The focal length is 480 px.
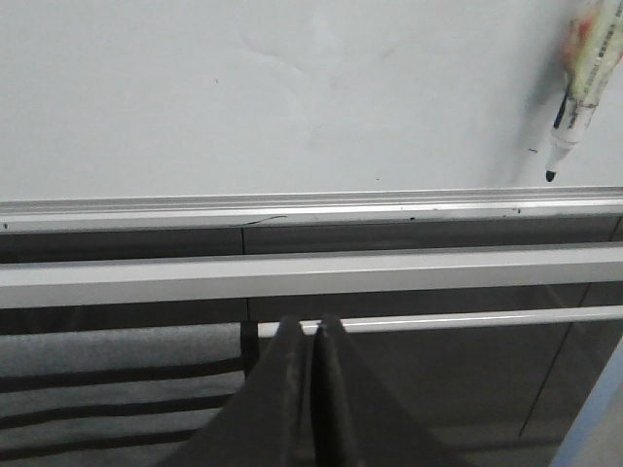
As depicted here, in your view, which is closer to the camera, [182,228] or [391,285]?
[182,228]

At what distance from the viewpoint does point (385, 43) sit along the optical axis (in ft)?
0.737

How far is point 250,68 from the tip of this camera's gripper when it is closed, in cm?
15.2

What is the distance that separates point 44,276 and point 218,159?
0.128 m

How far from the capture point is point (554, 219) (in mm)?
297

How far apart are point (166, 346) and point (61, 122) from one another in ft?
0.540

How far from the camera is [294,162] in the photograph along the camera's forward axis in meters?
0.257

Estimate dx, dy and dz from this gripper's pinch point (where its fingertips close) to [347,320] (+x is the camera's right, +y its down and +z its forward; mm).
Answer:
(25, 43, 224)

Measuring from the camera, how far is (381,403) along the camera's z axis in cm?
7.7

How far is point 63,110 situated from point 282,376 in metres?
0.198

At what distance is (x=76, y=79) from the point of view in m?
0.221

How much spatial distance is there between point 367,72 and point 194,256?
15.2cm

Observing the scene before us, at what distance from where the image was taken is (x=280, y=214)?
0.269 meters

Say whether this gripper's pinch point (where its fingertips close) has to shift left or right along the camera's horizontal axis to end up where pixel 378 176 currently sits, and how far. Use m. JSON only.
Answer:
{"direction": "right", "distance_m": 0.037}

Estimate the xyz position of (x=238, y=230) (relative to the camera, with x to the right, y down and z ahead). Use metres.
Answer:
(-0.043, 0.009, 0.279)

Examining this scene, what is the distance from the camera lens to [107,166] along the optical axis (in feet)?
0.814

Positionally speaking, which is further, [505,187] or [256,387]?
[505,187]

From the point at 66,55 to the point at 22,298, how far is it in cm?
14.9

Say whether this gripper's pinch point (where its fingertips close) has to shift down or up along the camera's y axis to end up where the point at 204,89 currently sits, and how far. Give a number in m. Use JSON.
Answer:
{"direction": "up", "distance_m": 0.092}

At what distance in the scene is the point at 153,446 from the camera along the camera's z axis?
0.388 m

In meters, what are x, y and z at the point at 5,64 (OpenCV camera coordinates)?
(-0.135, -0.066, 0.214)

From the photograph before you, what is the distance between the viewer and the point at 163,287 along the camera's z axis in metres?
0.290

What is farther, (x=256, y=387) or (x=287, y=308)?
(x=287, y=308)

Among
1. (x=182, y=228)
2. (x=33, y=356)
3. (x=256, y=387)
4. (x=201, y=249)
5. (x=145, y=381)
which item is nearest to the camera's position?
(x=256, y=387)

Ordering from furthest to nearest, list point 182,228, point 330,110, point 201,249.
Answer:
1. point 201,249
2. point 182,228
3. point 330,110

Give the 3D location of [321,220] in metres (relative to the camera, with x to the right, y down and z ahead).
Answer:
(0.005, 0.004, 0.276)

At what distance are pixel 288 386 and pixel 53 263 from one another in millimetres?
253
